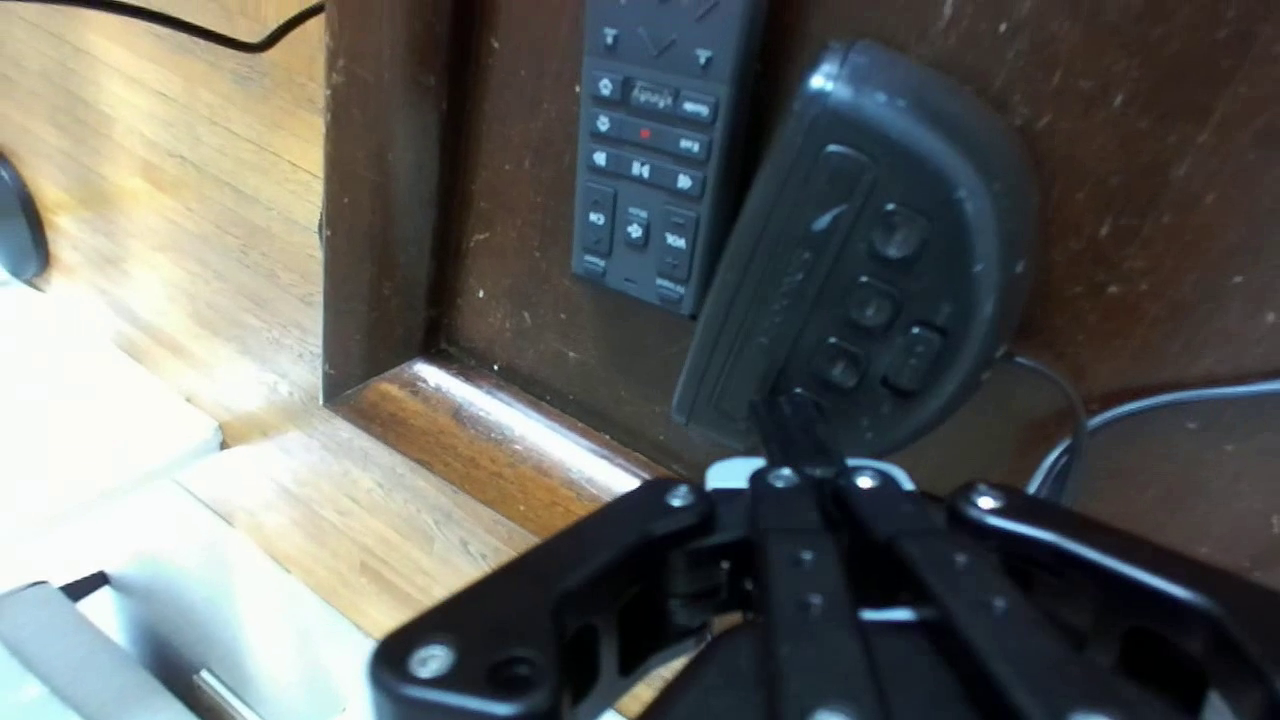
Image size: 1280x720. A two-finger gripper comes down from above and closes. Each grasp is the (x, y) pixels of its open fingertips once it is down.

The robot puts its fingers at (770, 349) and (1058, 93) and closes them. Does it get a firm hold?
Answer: No

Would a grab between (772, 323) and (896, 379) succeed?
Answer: No

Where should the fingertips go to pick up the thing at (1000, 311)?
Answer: [[726, 206], [1049, 366]]

